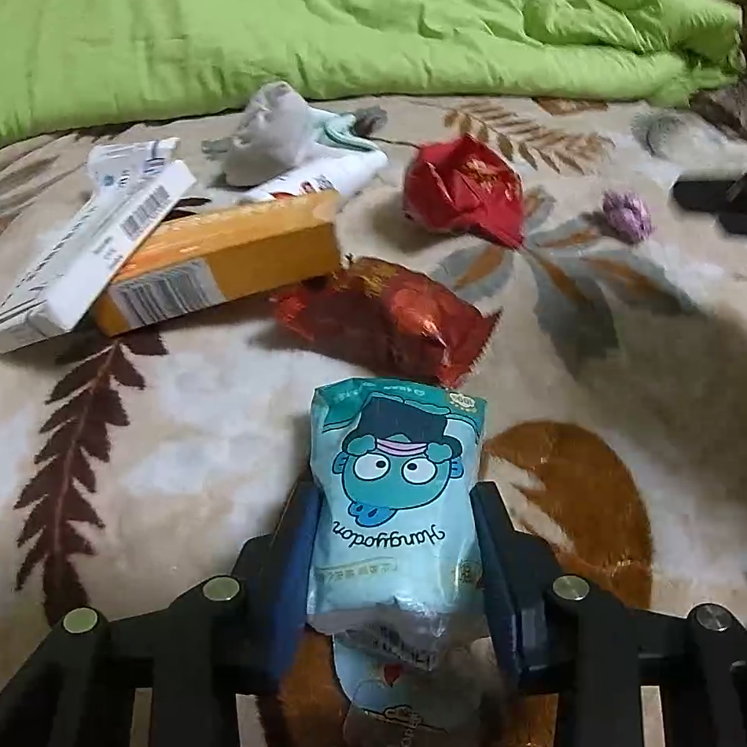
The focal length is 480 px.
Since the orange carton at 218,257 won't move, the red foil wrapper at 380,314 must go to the left in the image to meet it.
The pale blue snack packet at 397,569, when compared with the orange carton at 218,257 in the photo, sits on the right.
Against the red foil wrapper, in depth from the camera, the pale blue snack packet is closer.
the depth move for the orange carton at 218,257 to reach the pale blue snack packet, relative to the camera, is closer
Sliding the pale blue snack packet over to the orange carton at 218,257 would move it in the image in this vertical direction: up.
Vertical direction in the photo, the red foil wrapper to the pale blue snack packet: down.
